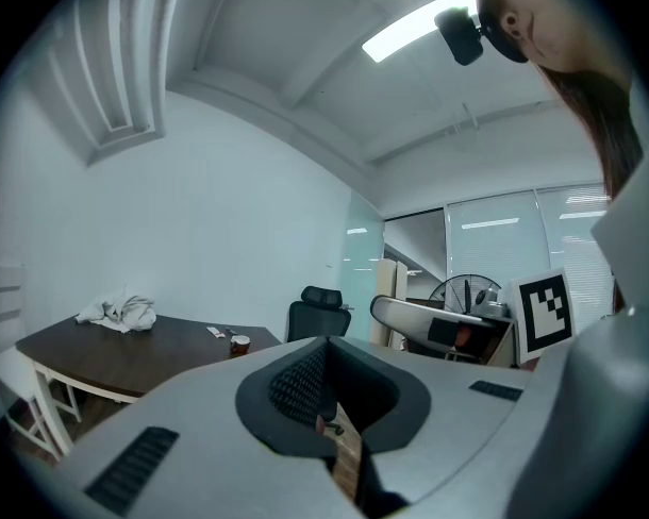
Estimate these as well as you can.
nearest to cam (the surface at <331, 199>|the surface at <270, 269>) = The surface at <270, 269>.
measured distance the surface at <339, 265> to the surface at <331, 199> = 0.80 meters.
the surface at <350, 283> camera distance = 1.92 meters.
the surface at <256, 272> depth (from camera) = 1.28 meters.
